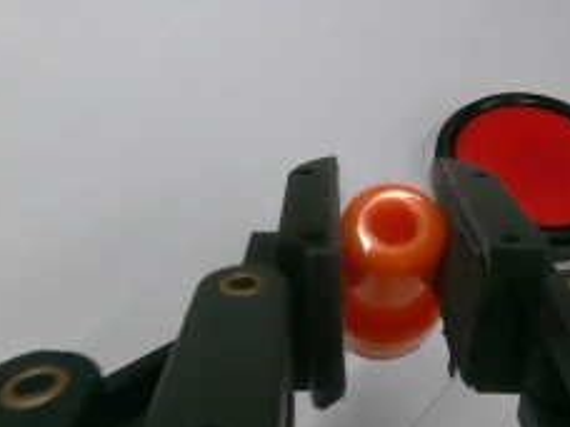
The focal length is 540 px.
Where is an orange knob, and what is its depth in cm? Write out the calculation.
Pixel: (391, 218)
Edge pixels: (393, 186), (393, 358)
Apparent size = 358 - 186 = 172 px
Physical size ≈ 3.5 cm
Distance from the camera = focal length * physical size / apparent size = 540 * 3.5 / 172 = 11.0 cm
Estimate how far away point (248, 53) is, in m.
0.229
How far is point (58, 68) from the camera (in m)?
0.218
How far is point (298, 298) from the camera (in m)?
0.083
